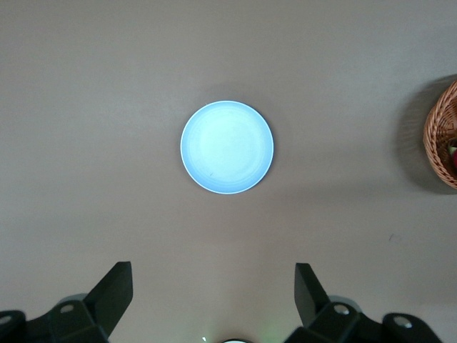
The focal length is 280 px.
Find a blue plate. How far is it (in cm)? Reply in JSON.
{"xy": [226, 138], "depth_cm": 60.4}
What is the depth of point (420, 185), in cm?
59.9
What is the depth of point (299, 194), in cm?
61.8
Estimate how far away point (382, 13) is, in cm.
54.9
